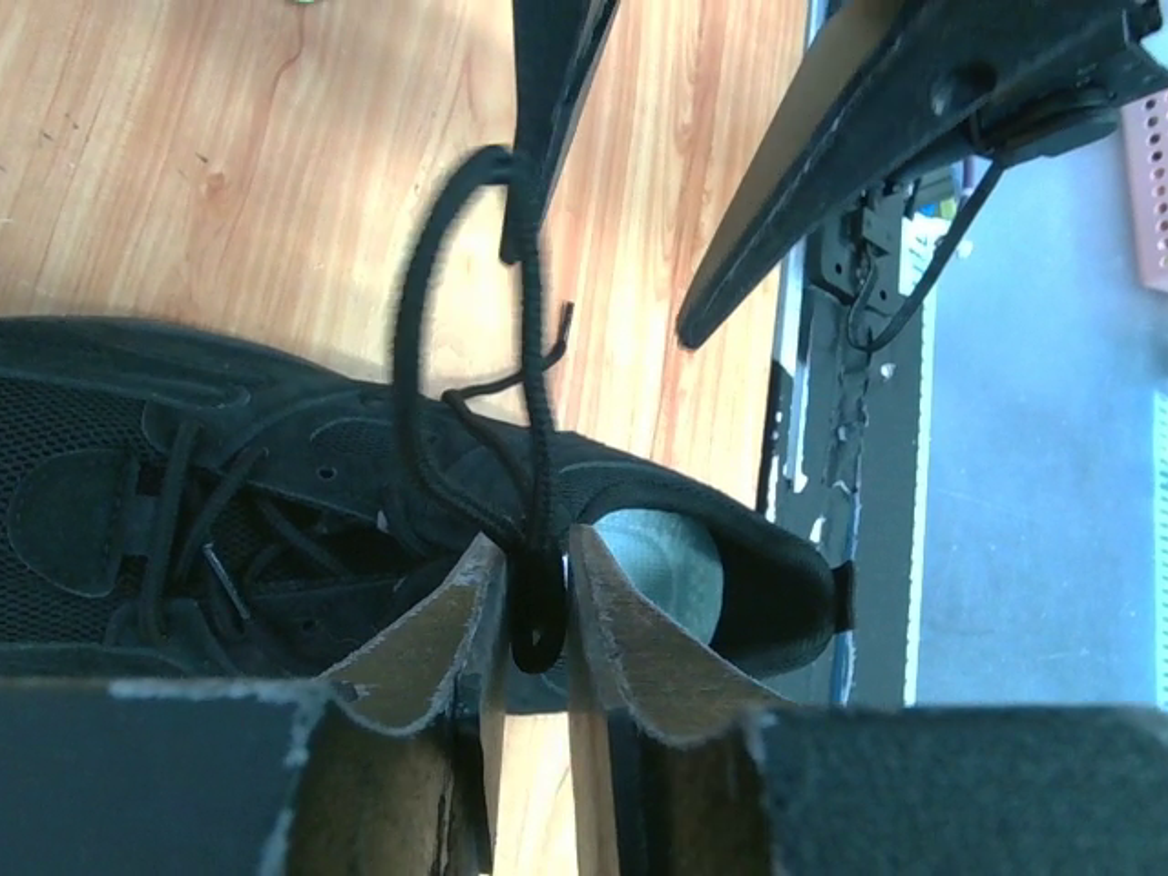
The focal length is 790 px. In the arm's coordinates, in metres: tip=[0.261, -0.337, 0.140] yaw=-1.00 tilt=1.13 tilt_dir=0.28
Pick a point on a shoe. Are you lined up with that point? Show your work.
Shoe: pixel (79, 493)
Going straight down, the gripper lands at: (331, 547)
Error right in the picture ≈ -0.076 m
Error up in the picture ≈ 0.008 m
Picture right, in the arm's axes = (cos(yaw), sin(yaw)) = (cos(-1.00), sin(-1.00)) = (0.540, -0.841)
Picture up, in the arm's axes = (-sin(yaw), cos(yaw)) = (0.841, 0.540)
Move = error right · picture right + error up · picture up = -0.076 · (0.540, -0.841) + 0.008 · (0.841, 0.540) = (-0.034, 0.068) m
Goal = tip + move = (0.261, -0.337) + (-0.034, 0.068) = (0.227, -0.269) m
Distance to move = √((-0.034)² + 0.068²) = 0.076 m
Lined up (within 0.02 m)? 0.076 ≥ 0.02, so no
